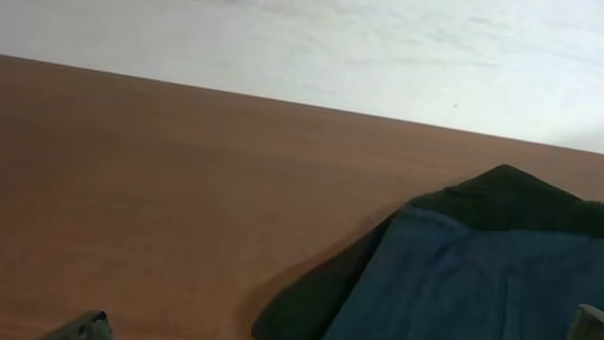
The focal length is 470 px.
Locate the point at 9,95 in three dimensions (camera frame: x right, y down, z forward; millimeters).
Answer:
(-334, -86, 564)

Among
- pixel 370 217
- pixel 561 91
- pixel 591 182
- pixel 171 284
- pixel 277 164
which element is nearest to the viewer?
pixel 171 284

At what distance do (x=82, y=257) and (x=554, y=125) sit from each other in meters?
0.572

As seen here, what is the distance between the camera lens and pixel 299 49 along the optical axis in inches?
23.75

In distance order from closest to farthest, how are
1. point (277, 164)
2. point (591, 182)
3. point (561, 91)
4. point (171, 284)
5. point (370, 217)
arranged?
point (171, 284) < point (370, 217) < point (277, 164) < point (591, 182) < point (561, 91)

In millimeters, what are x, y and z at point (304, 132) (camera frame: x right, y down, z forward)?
(5, -45, 564)

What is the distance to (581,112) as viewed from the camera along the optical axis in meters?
0.586

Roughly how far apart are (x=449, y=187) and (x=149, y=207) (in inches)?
11.59

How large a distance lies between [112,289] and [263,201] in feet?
0.492

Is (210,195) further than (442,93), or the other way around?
(442,93)

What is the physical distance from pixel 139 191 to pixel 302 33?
29.1 cm

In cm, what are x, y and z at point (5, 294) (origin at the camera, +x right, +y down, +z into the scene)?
(-18.9, 8.0, 31.4)

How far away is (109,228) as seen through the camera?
0.379m

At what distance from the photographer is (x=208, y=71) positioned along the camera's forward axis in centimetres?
63.5

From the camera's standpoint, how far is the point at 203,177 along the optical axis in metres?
0.459

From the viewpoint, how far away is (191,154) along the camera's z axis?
49.2 cm

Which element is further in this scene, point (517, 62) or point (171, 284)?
point (517, 62)

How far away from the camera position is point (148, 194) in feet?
1.391

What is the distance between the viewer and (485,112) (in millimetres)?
607

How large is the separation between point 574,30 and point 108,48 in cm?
59.7

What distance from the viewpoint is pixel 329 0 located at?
1.861ft

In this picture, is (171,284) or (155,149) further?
(155,149)

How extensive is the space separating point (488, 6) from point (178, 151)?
39.6cm
